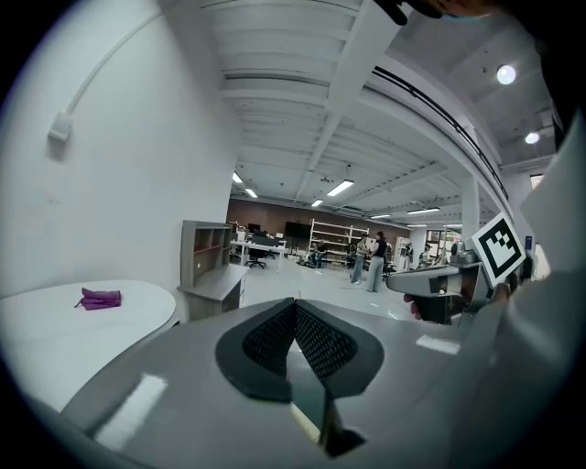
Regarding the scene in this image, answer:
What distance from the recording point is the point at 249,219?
4907 mm

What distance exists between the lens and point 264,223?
490.6 cm

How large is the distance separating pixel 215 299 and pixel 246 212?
13.823ft

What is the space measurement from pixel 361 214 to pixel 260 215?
3675mm

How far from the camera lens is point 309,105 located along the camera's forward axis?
4.417 feet

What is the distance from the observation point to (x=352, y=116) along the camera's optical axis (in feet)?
3.863

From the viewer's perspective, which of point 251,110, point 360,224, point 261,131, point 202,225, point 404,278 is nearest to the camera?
point 404,278

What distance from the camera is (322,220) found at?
484.3cm

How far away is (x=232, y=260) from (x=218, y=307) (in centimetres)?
352.3

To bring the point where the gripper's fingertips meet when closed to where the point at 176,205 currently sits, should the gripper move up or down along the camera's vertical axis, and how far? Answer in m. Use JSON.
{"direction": "up", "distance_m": 0.264}

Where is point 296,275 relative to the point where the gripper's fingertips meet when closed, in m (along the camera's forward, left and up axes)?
(4.021, -0.108, -1.283)

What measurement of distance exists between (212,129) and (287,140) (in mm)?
1397

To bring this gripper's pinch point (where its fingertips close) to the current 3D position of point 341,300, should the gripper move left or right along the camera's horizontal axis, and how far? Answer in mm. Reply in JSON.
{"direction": "right", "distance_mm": 1082}

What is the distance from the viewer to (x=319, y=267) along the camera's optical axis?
537.3 centimetres

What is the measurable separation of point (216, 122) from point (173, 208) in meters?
1.023

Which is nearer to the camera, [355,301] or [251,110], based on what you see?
[251,110]

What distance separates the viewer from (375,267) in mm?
3274

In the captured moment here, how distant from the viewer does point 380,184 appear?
10.602ft

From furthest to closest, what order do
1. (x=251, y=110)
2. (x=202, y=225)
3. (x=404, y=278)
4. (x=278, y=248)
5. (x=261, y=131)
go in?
(x=278, y=248), (x=261, y=131), (x=251, y=110), (x=202, y=225), (x=404, y=278)

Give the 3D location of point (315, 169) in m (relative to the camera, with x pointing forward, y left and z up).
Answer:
(3.155, -0.557, 1.526)

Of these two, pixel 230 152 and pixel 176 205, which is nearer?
pixel 176 205

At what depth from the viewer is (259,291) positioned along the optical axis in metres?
2.737

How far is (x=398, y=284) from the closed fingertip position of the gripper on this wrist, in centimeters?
14.4

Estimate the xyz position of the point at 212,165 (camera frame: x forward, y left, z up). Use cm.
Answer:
(132.6, 88.3, 74.0)

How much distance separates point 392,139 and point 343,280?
152.52 inches

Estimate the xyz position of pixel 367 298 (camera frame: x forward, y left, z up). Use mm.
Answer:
(2942, -1834, -1622)

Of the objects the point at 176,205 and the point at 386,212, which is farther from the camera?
the point at 386,212
